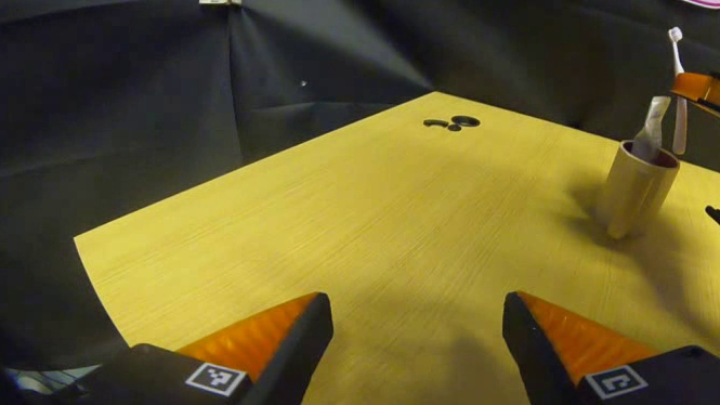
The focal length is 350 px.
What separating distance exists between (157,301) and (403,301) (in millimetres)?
201

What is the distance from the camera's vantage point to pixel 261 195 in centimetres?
38.0

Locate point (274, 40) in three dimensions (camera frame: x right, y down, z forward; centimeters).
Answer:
(-20.0, -38.2, 65.8)

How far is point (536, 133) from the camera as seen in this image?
1.771 ft

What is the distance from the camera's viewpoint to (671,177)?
0.246 meters

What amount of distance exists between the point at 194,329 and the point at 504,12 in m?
0.670

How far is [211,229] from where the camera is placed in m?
0.327

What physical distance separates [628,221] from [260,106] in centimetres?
73.0

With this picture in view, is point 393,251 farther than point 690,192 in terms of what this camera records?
No

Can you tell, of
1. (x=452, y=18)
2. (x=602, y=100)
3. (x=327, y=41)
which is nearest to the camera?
(x=602, y=100)

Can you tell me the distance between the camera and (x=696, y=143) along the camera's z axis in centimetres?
40.0

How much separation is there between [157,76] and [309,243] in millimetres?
529

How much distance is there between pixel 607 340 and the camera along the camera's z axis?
93mm

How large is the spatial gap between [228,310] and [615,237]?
379 mm

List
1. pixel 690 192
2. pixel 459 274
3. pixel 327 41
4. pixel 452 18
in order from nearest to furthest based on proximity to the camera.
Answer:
pixel 459 274
pixel 690 192
pixel 452 18
pixel 327 41

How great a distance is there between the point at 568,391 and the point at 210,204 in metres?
0.368

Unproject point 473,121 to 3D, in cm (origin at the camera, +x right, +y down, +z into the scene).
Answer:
(20.1, -16.1, 57.7)

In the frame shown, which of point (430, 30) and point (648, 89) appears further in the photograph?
point (430, 30)

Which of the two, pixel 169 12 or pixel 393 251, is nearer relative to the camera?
pixel 393 251

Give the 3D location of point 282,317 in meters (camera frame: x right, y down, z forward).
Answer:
(-0.033, 0.054, 0.134)

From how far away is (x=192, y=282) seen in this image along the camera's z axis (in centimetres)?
26.5

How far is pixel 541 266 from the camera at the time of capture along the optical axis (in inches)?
11.07

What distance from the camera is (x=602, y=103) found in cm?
49.0
